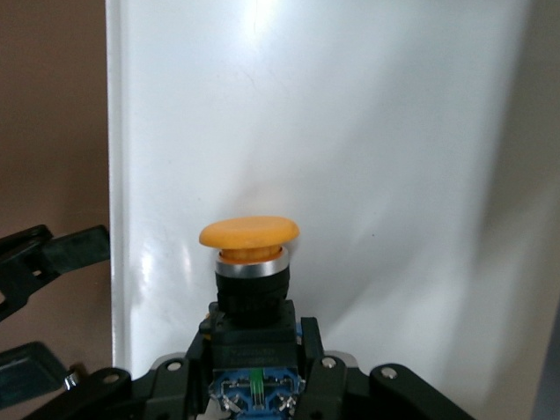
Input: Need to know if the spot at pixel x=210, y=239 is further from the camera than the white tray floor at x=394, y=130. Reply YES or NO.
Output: NO
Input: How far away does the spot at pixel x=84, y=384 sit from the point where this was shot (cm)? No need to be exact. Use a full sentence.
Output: Relative to the camera, the spot at pixel x=84, y=384 sits at a depth of 11 cm.
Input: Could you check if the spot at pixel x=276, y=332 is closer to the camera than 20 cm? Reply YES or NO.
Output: YES
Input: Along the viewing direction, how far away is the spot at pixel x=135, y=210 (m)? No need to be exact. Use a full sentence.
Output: In this image, the depth of the spot at pixel x=135, y=210 is roughly 0.18 m.
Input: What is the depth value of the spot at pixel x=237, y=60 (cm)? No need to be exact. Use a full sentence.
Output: From the viewpoint of this photo, the spot at pixel x=237, y=60 is 16 cm away.
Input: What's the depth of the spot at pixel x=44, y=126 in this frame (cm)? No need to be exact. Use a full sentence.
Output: Seen from the camera, the spot at pixel x=44, y=126 lies at a depth of 37 cm.
